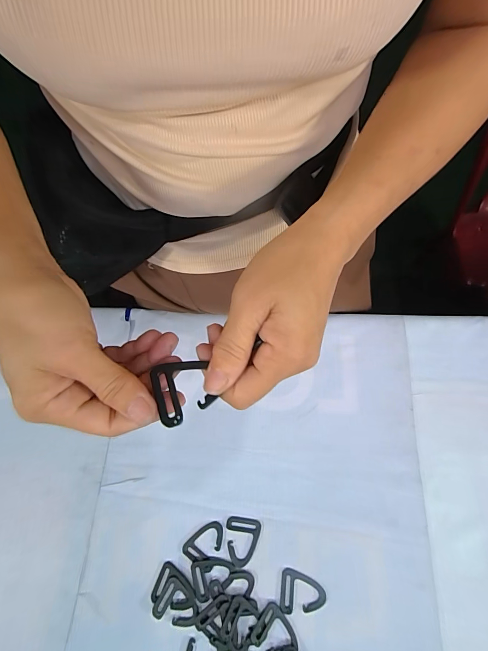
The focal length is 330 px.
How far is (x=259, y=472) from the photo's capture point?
36.9 centimetres

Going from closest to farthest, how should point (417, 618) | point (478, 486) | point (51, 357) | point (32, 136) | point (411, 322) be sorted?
point (51, 357) < point (32, 136) < point (417, 618) < point (478, 486) < point (411, 322)

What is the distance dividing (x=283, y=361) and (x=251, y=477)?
0.242m

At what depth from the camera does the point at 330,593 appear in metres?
0.326

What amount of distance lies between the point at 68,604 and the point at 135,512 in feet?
0.335

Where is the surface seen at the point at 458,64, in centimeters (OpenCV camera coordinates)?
(13.2, -16.1, 20.3)

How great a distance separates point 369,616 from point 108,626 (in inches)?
9.99

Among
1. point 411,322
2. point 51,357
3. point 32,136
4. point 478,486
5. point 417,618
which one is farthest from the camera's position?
point 411,322

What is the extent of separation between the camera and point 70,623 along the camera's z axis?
0.326 meters

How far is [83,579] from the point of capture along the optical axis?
1.115 feet

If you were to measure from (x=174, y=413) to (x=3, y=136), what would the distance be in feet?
0.767

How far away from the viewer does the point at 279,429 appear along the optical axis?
1.263 ft

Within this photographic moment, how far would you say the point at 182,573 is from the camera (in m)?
0.337

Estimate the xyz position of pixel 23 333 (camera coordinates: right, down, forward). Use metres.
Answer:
(-0.104, 0.004, 0.156)

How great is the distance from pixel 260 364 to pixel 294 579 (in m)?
0.282

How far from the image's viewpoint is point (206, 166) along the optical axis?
0.223m

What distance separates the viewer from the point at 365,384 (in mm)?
396

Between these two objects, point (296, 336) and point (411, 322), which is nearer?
point (296, 336)

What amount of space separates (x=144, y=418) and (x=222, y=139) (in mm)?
178

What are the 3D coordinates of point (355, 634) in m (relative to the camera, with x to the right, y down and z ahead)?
(0.107, 0.295, 0.314)

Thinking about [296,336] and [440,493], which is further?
[440,493]

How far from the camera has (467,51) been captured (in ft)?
0.662
